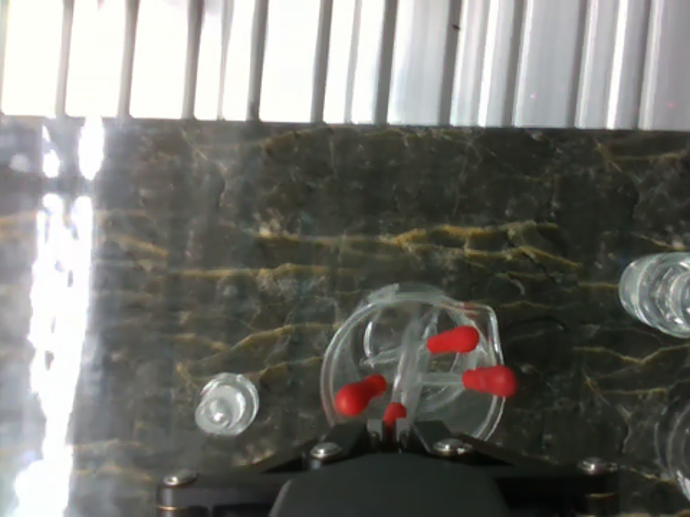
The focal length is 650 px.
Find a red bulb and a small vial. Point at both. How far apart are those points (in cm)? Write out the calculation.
Red bulb: pixel (355, 395), depth ~ 29.6 cm
Small vial: pixel (227, 408), depth ~ 39.9 cm
Gap across the image ~ 9.0 cm
Depth gap = 39.9 - 29.6 = 10.3 cm
Straight-line distance = sqrt(gap across the image**2 + depth gap**2) = sqrt(9.0**2 + 10.3**2) = 13.7 cm
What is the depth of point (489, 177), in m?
0.401
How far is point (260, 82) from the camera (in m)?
0.400
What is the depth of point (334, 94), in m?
0.400
